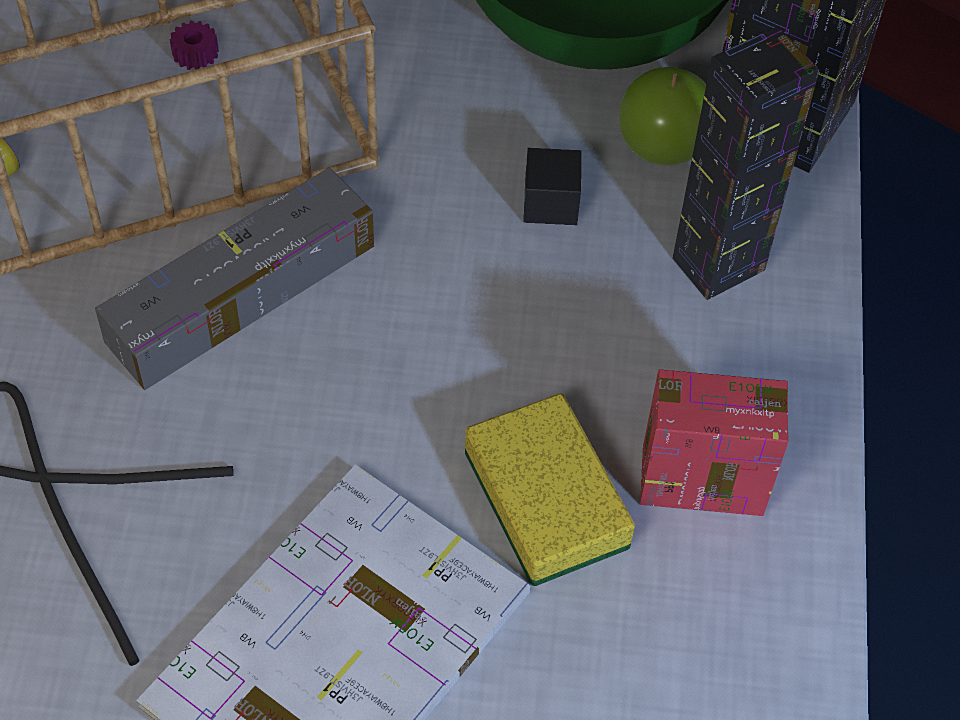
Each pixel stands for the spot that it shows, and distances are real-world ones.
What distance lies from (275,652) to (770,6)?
48.6 cm

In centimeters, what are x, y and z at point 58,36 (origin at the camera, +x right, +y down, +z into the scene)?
(-29.1, -22.3, 122.0)

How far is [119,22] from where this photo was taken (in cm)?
121.5

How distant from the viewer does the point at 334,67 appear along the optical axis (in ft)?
3.93

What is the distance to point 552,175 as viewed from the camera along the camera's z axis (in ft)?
3.67

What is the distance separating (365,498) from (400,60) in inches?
13.69

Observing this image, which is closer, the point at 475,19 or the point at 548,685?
the point at 548,685

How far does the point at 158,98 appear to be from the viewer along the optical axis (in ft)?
3.91

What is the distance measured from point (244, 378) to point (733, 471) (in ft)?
0.99

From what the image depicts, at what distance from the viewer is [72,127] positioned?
102.4cm

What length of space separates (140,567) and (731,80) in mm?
427

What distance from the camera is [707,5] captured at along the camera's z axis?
1211 millimetres

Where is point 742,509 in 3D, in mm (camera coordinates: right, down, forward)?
(152, 86, 1022)

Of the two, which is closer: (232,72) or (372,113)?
(232,72)

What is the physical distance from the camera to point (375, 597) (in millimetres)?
983

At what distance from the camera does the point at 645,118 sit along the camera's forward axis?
1128mm

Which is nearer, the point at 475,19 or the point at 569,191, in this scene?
the point at 569,191
